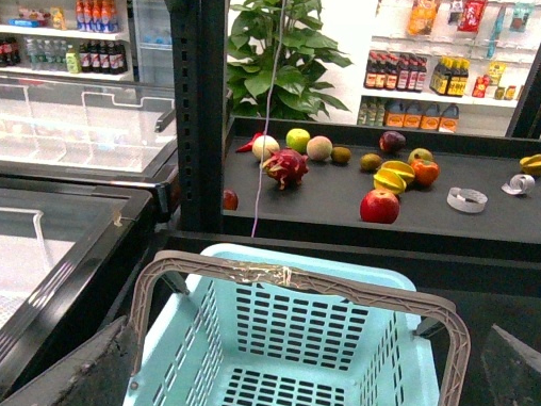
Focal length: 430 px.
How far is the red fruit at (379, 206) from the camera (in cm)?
105.2
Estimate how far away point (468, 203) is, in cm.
119.0
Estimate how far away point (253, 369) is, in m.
0.673
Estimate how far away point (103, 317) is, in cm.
63.3
